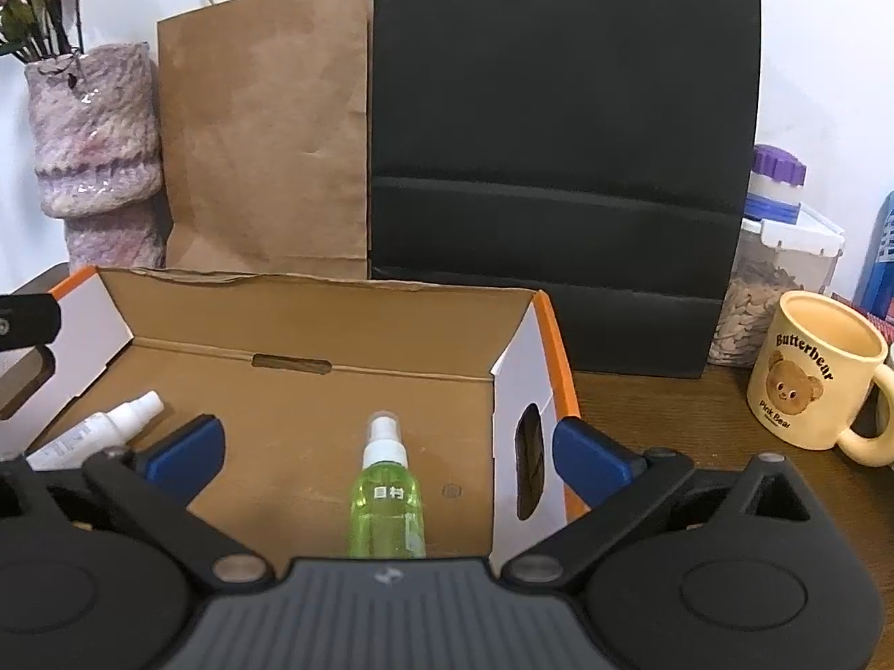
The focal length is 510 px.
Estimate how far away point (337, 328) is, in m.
0.336
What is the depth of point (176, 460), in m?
0.100
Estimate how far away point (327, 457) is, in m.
0.276
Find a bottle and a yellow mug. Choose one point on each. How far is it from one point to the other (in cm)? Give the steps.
Bottle: pixel (387, 507), depth ≈ 20.7 cm
Yellow mug: pixel (822, 357), depth ≈ 22.6 cm
Difference across the image ≈ 27.3 cm
Depth difference = 22.6 - 20.7 = 1.9 cm
Straight-line distance = √(difference across the image² + depth difference²) = √(27.3² + 1.9²) = 27.4 cm
